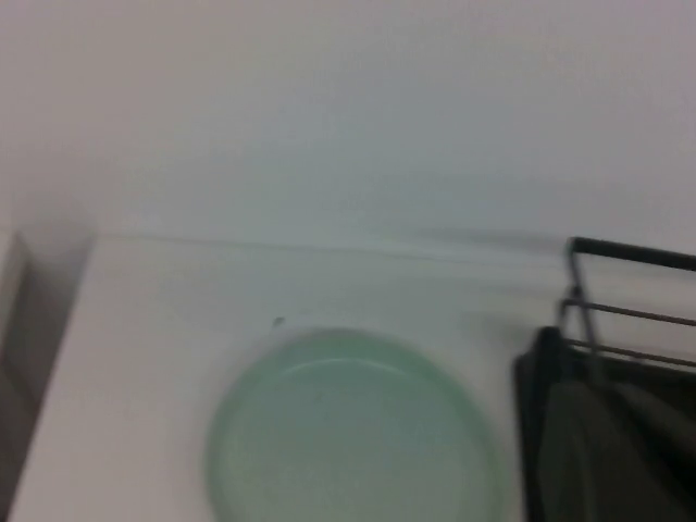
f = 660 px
<question>depth from camera for the plate at (348,436)
(A) 1403 mm (B) 452 mm (C) 797 mm (D) 2470 mm</question>
<answer>(B) 452 mm</answer>
<question>Please report the distance between the lens and pixel (75,448).
(A) 426 mm (B) 862 mm</question>
<answer>(A) 426 mm</answer>
<question>How far does the camera sit from pixel (346,359)?
(A) 496 mm (B) 345 mm (C) 713 mm</question>
<answer>(A) 496 mm</answer>
<question>Which is more close to camera, pixel (82,496) or pixel (218,126)?
(A) pixel (218,126) (B) pixel (82,496)</question>
<answer>(B) pixel (82,496)</answer>
